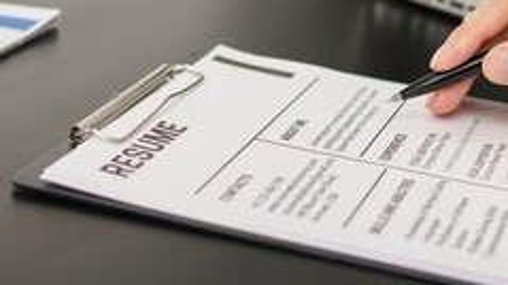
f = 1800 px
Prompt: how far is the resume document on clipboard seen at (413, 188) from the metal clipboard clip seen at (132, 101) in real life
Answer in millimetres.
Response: Estimated: 124 millimeters.

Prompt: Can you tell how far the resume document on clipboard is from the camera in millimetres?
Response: 663 millimeters or so.

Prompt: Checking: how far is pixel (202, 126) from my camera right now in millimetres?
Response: The depth is 703 millimeters.

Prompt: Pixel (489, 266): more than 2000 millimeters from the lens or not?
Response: No

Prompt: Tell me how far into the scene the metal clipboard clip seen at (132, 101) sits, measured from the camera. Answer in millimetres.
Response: I'd say 714 millimeters.

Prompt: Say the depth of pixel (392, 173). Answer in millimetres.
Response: Its depth is about 674 millimeters.

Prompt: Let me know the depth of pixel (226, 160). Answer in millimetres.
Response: The depth is 675 millimeters.

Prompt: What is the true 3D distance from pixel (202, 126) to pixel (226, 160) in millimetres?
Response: Somewhere around 32 millimeters.

